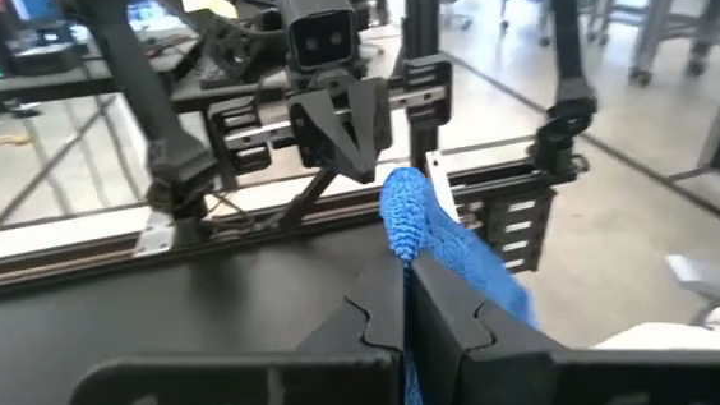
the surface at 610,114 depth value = 9.6 ft.
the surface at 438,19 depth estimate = 1.7 ft.
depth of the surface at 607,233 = 6.2 ft.
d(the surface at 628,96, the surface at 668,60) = 3.5 ft.
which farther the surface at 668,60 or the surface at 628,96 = The surface at 668,60.
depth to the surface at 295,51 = 1.0 ft.
